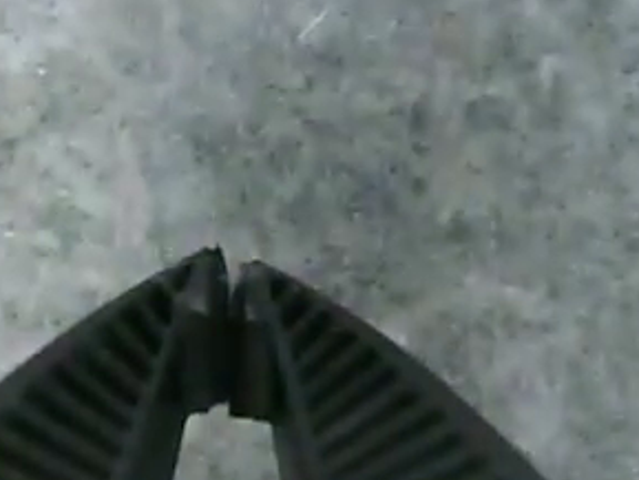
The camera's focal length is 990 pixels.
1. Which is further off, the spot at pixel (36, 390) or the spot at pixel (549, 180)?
the spot at pixel (549, 180)
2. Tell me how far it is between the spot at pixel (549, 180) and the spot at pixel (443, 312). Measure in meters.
0.024 m
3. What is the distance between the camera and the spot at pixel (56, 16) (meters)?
0.138 m
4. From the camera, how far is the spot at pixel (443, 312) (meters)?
0.141 m
